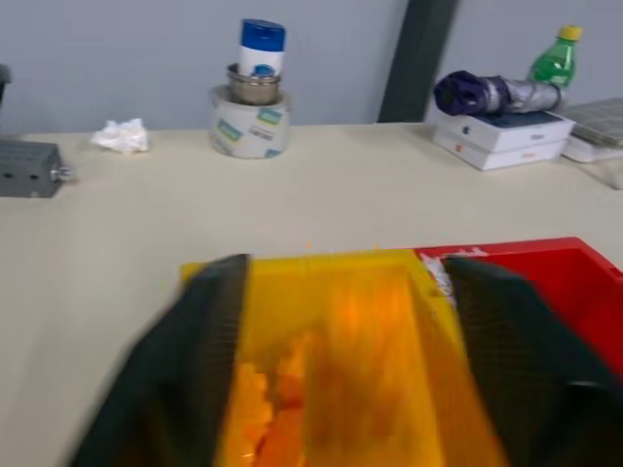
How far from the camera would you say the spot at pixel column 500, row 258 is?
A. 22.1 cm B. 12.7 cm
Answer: A.
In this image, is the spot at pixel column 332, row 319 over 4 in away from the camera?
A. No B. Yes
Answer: B.
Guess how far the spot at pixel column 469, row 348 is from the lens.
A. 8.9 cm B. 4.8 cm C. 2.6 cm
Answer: A.
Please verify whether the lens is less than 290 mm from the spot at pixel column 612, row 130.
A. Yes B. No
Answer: B.
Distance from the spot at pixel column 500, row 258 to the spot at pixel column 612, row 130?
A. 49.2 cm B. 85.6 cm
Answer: A.
